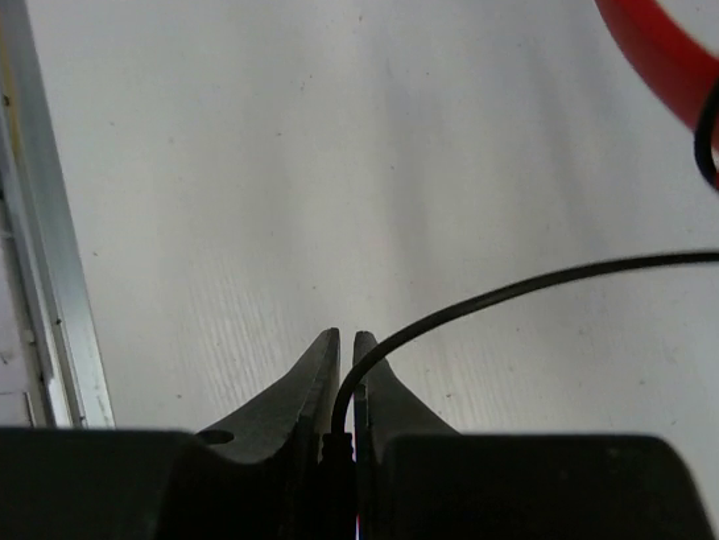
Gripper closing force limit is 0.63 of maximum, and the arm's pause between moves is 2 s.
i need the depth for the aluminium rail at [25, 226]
31.7 centimeters.
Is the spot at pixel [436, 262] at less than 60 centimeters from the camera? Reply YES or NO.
YES.
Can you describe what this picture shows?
A dark two-fingered gripper with a black cable curving away from it is seen over a pale, speckled surface, with a metal strip along the left and part of a curved red object at the top right.
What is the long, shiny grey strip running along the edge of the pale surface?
It looks like a metal rail or edge trim.
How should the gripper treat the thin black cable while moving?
Move slowly and leave the cable slack so it isn't pinched or pulled.
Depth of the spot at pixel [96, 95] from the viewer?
32.1 centimeters.
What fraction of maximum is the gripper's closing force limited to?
The closing force is limited to 0.63 of maximum.
